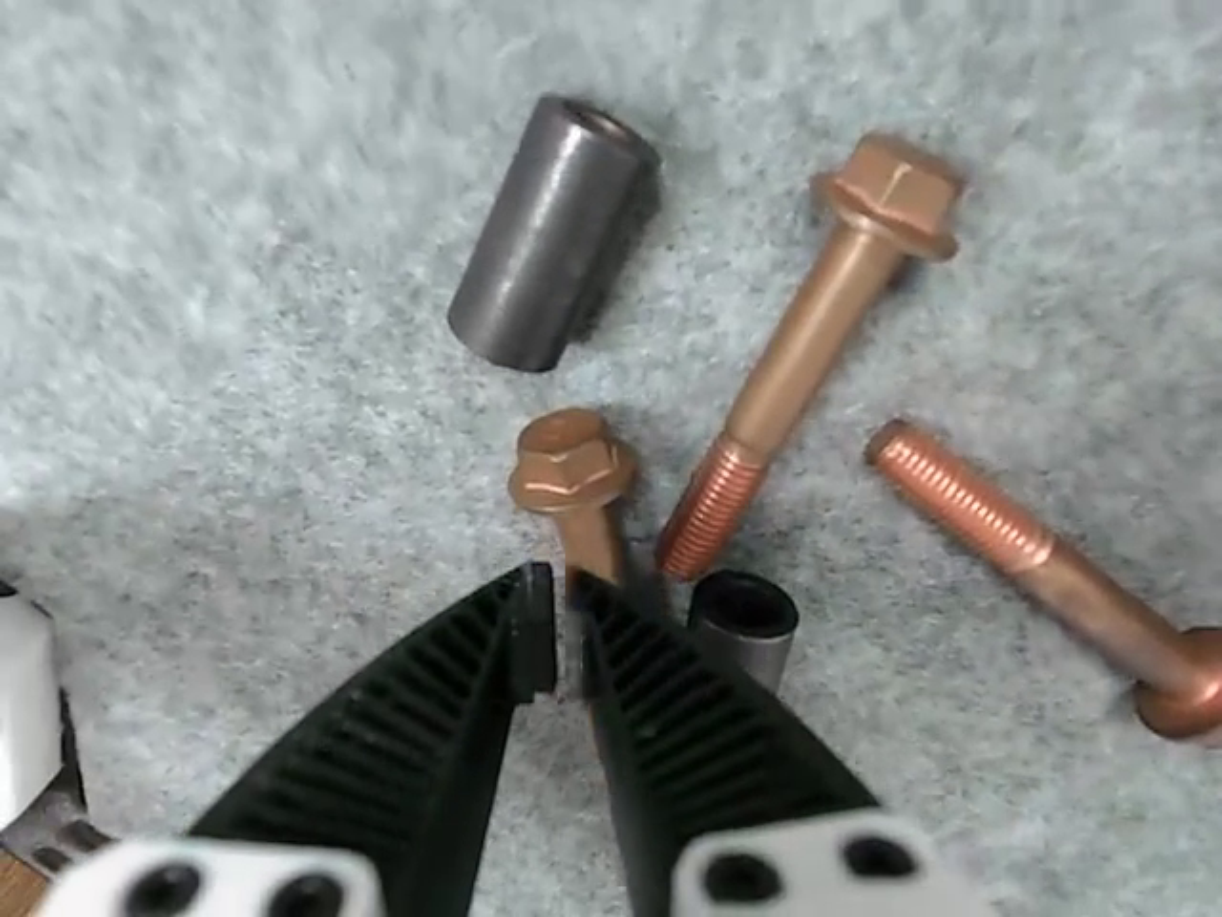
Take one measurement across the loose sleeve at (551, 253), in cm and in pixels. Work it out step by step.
Physical size: about 3.6 cm
Endpoints: (503, 366), (610, 117)
Size in pixels = sqrt((610 - 503)^2 + (366 - 117)^2) = 271 px
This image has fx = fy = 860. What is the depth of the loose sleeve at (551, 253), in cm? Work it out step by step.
Depth = focal length * physical size / size in pixels = 860 * 3.6 / 271 = 11.4 cm
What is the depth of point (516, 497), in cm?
13.8
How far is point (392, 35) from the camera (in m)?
0.113
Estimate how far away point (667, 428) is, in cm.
13.9
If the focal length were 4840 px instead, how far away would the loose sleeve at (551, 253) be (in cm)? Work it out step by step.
Depth = focal length * physical size / size in pixels = 4840 * 3.6 / 271 = 64.3 cm
